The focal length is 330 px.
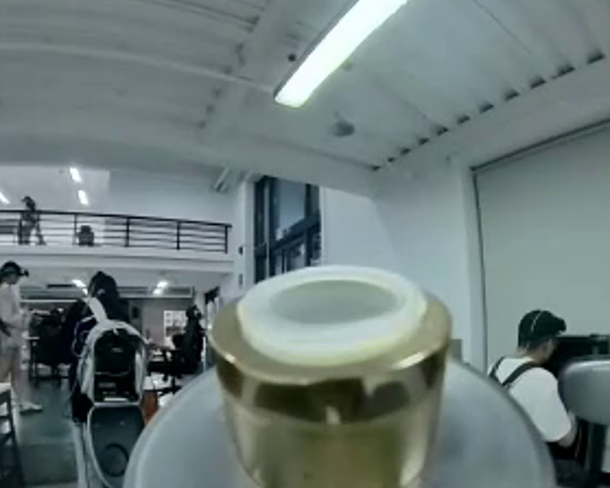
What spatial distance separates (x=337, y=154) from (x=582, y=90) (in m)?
2.256

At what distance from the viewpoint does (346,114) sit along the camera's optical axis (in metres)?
2.797

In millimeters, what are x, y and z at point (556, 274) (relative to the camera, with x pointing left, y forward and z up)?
(-1970, 2202, -162)

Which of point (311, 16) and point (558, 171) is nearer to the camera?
point (311, 16)

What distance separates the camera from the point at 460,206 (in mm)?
2831

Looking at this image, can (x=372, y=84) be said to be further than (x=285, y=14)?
Yes

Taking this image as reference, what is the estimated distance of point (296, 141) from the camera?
320.2cm

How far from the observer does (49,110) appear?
228.0 centimetres

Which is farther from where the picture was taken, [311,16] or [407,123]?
[407,123]

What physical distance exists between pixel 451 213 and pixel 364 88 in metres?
1.331

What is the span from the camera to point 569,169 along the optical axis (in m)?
2.202

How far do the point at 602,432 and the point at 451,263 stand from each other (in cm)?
188.4

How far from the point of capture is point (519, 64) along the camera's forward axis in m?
2.018

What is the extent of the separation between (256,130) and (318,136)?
0.567 meters

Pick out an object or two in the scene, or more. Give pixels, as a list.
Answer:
- small container (331, 416)

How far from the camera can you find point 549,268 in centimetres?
226.1

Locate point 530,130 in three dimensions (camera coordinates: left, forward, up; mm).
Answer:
(-1711, 2272, 958)

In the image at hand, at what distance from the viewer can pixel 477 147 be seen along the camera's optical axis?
268.2 cm
